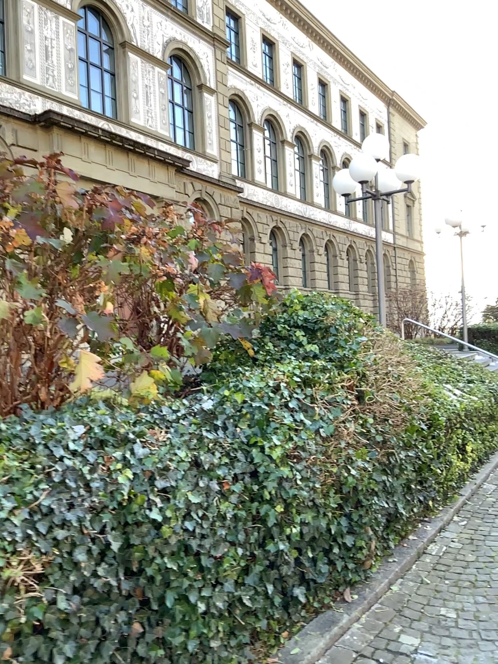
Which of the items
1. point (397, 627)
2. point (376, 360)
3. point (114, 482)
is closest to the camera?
point (114, 482)

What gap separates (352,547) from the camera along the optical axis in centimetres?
347

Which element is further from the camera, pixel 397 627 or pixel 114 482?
pixel 397 627

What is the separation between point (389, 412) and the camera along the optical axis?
160 inches

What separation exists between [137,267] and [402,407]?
248 cm

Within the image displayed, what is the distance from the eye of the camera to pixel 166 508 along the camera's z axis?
2281 mm

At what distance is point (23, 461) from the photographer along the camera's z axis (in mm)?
1985

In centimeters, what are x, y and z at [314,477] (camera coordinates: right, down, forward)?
(37, 86, 312)

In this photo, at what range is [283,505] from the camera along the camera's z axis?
2938mm

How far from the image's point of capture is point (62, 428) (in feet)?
7.34

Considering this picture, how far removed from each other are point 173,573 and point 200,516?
27 centimetres

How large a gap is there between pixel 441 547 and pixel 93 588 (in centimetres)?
306

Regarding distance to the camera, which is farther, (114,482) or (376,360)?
(376,360)

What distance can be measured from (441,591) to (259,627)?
57.7 inches

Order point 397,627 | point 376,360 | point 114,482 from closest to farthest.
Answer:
point 114,482
point 397,627
point 376,360

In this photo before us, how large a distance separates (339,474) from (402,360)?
1.86 meters

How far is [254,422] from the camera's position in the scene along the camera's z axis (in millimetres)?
3023

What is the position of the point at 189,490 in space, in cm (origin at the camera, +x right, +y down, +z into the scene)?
(-25, 72, 240)

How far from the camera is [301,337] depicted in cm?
405

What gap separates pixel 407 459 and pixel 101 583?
298 cm

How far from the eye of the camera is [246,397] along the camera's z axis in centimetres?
309

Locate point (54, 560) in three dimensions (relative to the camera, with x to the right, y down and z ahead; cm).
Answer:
(-64, 77, 181)
